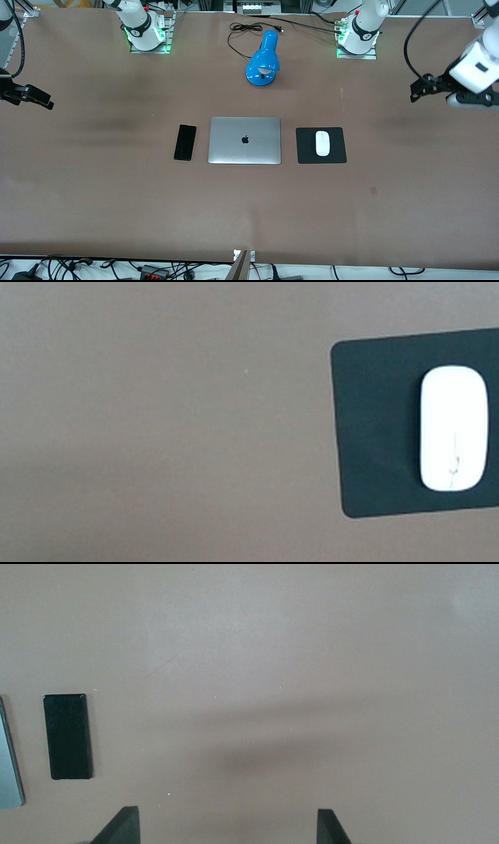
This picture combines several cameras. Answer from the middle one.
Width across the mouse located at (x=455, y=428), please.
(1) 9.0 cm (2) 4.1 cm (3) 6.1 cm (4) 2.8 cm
3

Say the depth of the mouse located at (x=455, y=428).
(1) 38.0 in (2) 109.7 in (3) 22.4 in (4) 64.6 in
3

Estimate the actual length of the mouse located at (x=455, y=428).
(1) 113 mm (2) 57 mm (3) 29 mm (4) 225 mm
1

